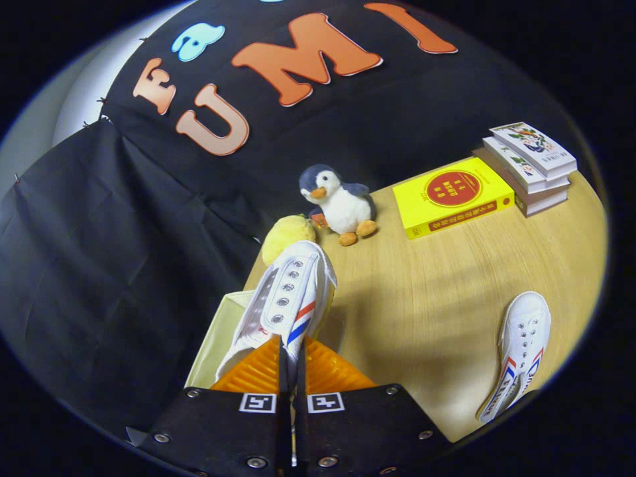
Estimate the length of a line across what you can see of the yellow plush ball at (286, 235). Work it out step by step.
Real size: about 16.2 cm
Edges: (261, 249), (311, 223)
Size in the image = sqrt((311 - 261)^2 + (249 - 223)^2) = 56 px
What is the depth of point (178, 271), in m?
0.959
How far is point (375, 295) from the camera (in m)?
0.395
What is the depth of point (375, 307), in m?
0.378
